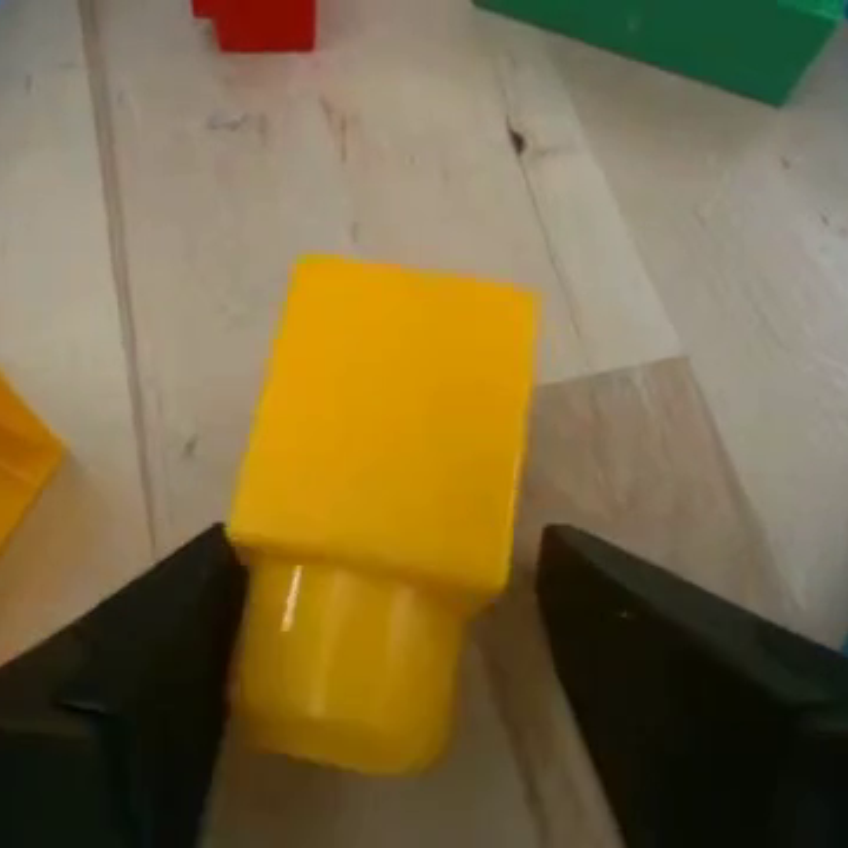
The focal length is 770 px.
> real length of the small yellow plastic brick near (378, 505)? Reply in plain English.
At its longest, the small yellow plastic brick near (378, 505) measures roughly 0.059 metres.
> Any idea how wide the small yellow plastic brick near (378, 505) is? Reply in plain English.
The true width of the small yellow plastic brick near (378, 505) is 0.031 metres.
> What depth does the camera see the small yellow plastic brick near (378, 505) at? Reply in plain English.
In this image, the depth of the small yellow plastic brick near (378, 505) is roughly 0.086 metres.
